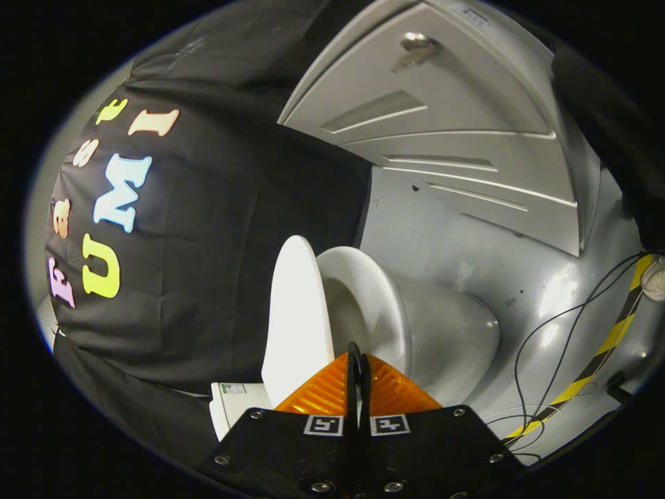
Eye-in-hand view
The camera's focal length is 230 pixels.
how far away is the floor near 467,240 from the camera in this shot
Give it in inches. 21.9 inches
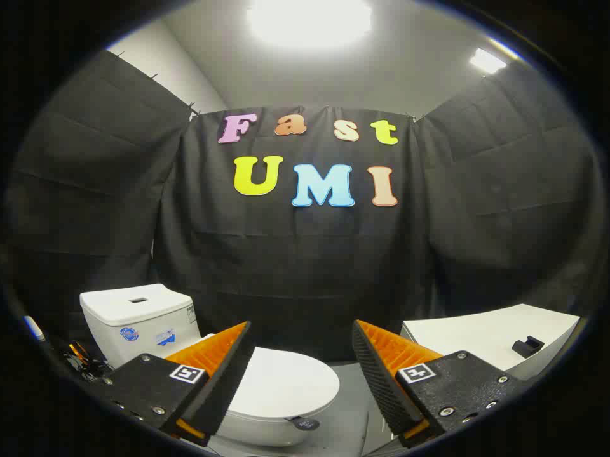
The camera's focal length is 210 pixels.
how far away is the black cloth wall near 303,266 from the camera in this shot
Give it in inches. 44.6 inches
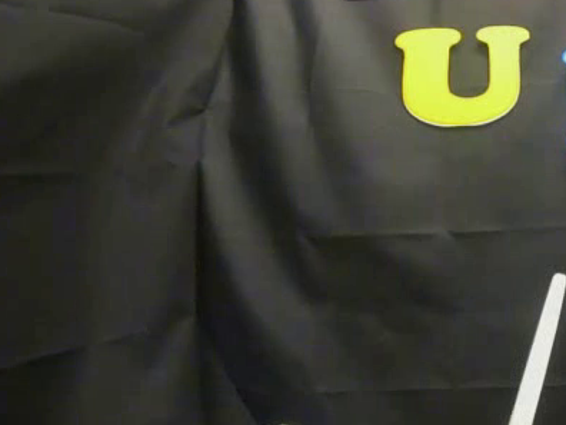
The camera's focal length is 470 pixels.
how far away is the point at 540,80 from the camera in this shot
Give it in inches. 37.2 inches
